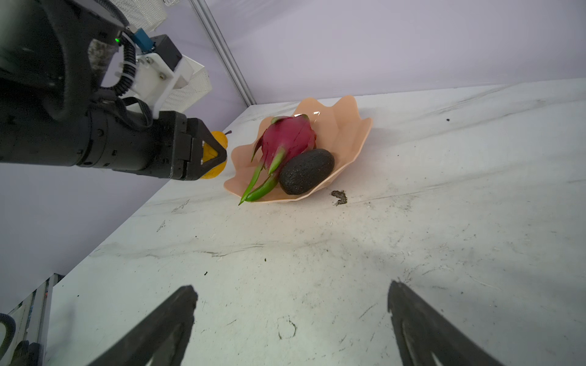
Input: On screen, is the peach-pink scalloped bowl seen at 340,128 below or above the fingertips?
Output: above
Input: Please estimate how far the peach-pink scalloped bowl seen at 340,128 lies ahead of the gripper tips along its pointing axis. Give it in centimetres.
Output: 30.6 cm
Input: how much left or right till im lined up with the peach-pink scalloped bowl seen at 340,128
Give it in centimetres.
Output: right by 9.7 cm
